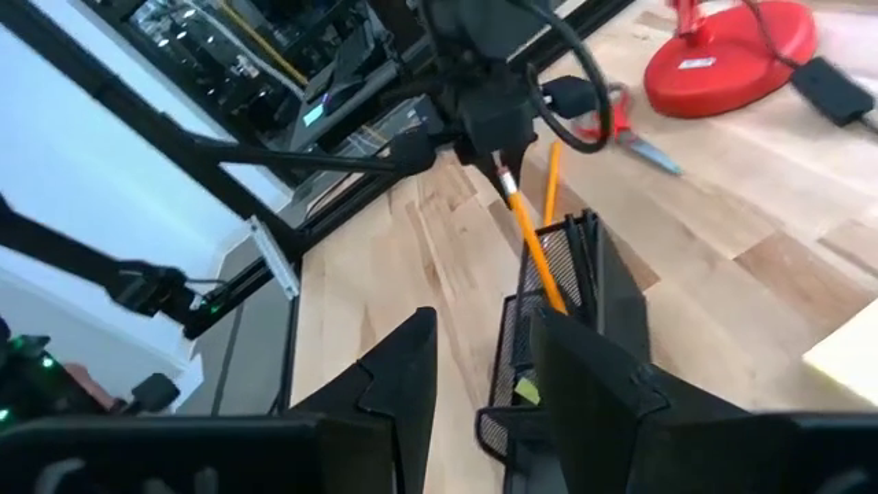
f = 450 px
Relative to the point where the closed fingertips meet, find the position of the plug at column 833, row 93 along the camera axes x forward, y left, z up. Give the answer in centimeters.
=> (23.1, -28.6, 13.7)
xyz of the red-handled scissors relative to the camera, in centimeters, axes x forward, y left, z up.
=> (47.7, -19.1, 11.8)
